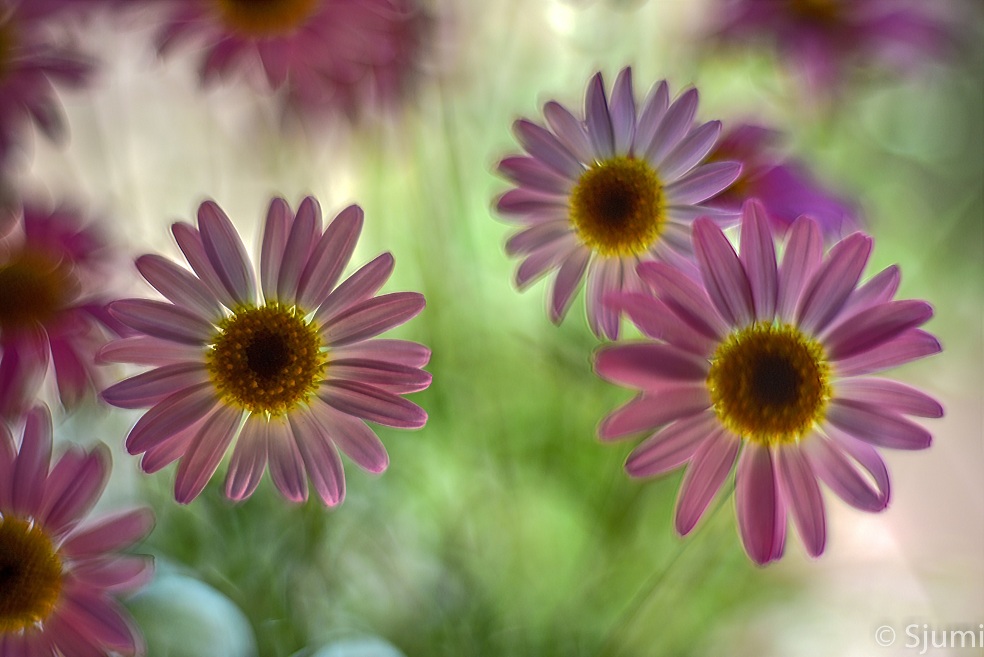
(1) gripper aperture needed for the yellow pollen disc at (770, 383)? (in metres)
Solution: About 0.015 m
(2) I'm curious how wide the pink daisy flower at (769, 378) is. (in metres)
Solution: About 0.041 m
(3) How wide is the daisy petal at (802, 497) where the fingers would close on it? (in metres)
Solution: About 0.004 m
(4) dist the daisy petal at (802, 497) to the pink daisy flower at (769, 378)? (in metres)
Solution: About 0.015 m
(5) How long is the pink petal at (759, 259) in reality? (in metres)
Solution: About 0.014 m
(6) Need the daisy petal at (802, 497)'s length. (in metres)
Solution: About 0.014 m
